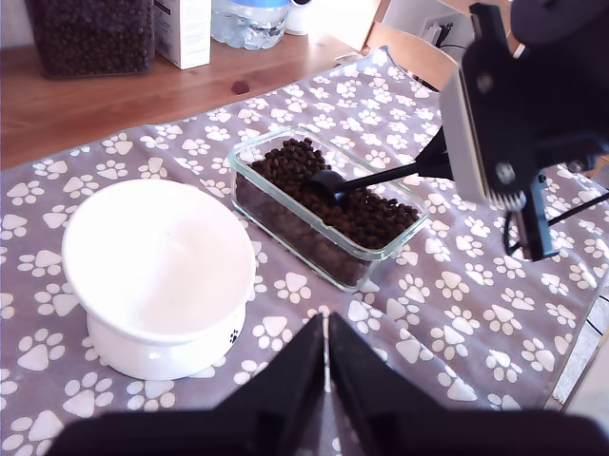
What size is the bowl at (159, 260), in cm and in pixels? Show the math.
Actual span ≈ 15.1 cm
Edges: (127, 181), (201, 370)
Span in pixels = sqrt((201 - 127)^2 + (370 - 181)^2) = 203 px
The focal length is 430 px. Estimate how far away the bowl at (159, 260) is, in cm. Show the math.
Distance from the camera = focal length * actual span / span in pixels = 430 * 15.1 / 203 = 32.0 cm
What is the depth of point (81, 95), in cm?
54.6
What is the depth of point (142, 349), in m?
0.29
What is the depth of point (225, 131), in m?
0.55
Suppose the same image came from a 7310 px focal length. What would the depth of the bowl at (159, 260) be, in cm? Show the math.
Distance from the camera = focal length * actual span / span in pixels = 7310 * 15.1 / 203 = 543.7 cm
